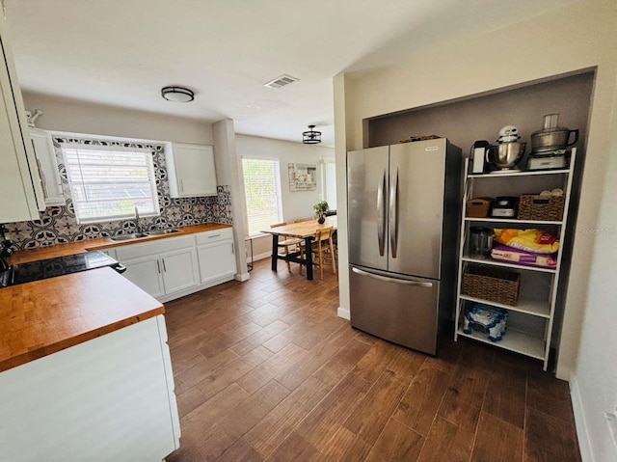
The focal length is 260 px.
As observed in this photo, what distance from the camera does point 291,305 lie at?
123 inches

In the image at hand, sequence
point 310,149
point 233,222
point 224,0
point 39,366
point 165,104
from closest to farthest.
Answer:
point 39,366, point 224,0, point 165,104, point 233,222, point 310,149

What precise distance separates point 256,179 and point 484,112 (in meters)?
3.80

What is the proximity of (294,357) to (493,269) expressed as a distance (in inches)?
73.8

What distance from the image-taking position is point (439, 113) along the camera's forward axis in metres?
2.35

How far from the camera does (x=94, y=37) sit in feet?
5.37

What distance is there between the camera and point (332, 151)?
271 inches

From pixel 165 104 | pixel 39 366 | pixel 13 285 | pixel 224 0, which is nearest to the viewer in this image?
pixel 39 366

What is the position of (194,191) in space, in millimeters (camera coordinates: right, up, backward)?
(-1685, 583, -3764)

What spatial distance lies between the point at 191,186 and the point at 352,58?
277 centimetres

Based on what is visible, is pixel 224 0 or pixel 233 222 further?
pixel 233 222

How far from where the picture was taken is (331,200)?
23.4 ft

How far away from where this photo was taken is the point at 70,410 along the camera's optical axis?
1.03 m

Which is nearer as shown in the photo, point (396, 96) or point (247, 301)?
point (396, 96)

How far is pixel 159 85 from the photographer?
2412 millimetres

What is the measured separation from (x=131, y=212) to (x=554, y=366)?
15.2 feet

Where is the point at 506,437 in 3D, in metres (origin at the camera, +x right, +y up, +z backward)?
(1.11, -1.15, -1.43)

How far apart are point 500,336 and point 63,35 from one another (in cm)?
380

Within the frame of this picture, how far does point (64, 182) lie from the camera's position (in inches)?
113

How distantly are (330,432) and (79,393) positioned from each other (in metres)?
1.28

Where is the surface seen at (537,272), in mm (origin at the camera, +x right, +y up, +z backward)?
(1877, -340, -2092)

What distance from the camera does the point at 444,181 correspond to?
1840 mm
